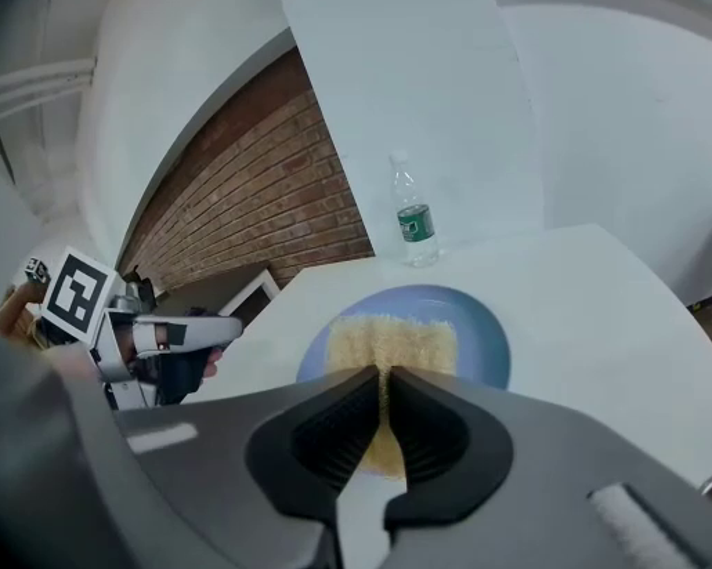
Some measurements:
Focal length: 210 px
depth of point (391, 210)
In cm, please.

44.8

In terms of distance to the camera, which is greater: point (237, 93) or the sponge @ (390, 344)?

point (237, 93)

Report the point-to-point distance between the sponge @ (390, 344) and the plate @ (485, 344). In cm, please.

15.4

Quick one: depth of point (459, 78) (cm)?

23.7

